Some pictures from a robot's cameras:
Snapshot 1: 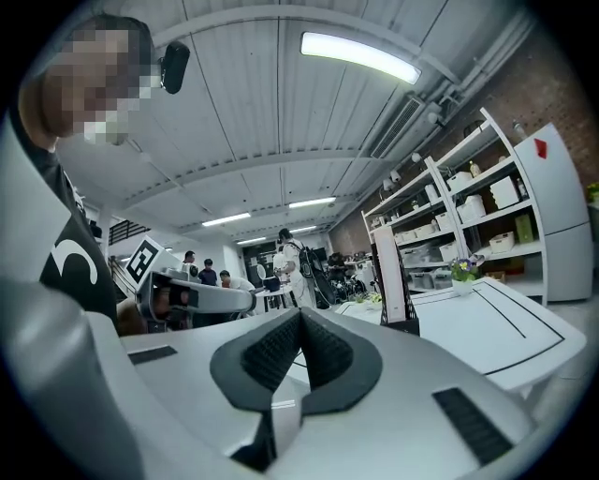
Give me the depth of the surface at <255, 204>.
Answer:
Approximately 3.87 meters
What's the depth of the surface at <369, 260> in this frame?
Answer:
Approximately 3.74 meters
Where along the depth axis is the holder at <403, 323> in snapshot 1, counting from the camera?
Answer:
Approximately 0.24 meters
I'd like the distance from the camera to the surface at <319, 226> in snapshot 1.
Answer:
Approximately 5.41 meters
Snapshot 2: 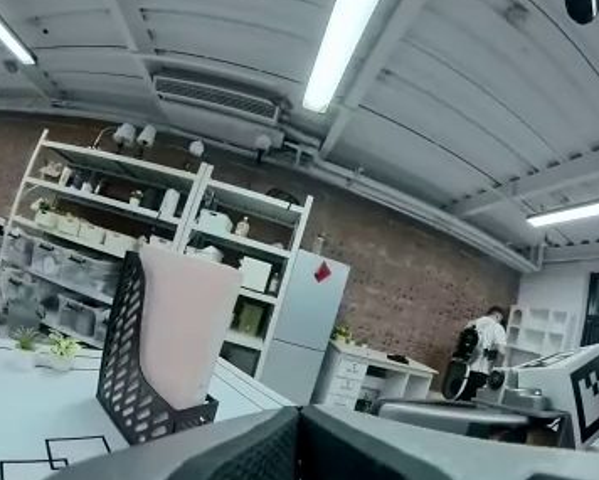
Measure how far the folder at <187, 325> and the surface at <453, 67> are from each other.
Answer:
Approximately 2.30 meters
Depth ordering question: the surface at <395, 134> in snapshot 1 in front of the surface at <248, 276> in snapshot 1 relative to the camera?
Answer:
Yes
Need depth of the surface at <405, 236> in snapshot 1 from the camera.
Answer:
Approximately 2.21 meters
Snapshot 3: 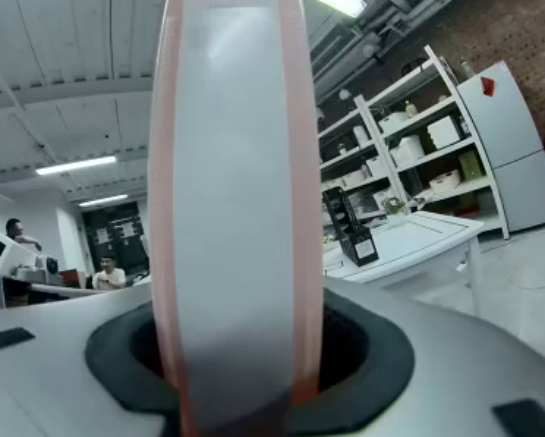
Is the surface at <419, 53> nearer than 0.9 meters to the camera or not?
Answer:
No
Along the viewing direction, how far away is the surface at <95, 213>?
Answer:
Approximately 5.86 meters
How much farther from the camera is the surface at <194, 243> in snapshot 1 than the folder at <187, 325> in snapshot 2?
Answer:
4.63 meters
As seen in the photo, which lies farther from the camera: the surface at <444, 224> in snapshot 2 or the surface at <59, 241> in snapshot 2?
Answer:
The surface at <444, 224> in snapshot 2
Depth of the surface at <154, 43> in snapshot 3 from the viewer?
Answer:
Approximately 1.55 meters
